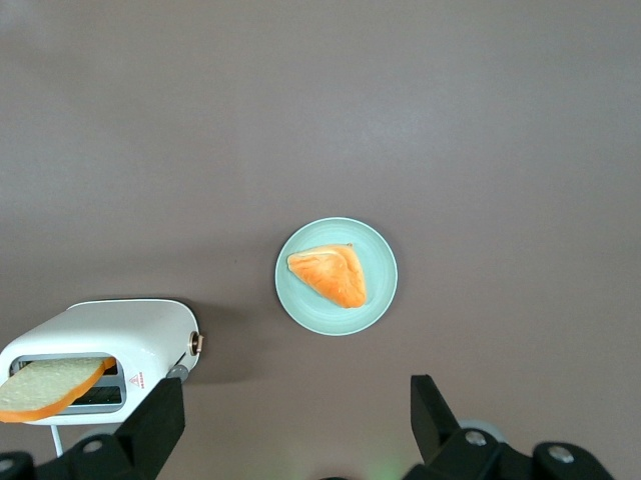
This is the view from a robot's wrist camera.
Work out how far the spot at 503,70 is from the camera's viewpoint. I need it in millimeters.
It's roughly 606 millimeters from the lens.

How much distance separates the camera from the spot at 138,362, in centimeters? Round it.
I'd estimate 51 centimeters.

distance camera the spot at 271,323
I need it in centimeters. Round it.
That's 67 centimeters.

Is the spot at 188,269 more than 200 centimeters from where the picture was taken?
no

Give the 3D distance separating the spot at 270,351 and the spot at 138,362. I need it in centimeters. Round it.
roughly 23 centimeters

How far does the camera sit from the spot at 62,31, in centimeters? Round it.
59 centimeters from the camera.

